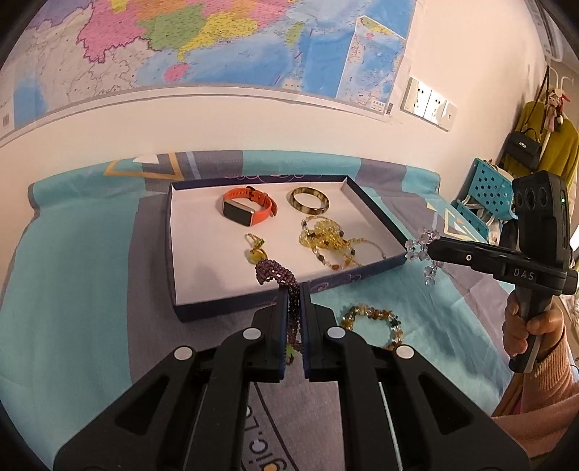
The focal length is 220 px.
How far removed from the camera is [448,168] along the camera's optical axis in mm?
622

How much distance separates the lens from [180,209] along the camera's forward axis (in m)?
0.270

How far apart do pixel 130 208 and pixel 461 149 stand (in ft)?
3.102

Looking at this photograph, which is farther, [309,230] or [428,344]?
[309,230]

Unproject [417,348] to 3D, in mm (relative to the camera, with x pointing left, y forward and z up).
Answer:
(-139, 193, -127)

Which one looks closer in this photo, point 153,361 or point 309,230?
point 153,361

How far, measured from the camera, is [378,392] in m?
0.048

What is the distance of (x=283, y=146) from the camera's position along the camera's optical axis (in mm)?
383

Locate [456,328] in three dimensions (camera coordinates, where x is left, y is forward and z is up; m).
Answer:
(-0.220, 0.215, -0.127)

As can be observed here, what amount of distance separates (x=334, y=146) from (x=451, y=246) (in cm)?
32.7

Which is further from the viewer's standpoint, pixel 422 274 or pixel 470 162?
pixel 470 162

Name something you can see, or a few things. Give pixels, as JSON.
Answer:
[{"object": "box", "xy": [271, 296]}]

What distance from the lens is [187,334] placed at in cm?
16.4

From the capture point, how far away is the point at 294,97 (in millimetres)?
324

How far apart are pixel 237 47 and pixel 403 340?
1.439ft

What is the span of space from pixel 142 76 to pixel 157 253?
0.258 m

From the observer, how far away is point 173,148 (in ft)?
1.000

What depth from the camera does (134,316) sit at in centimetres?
15.8
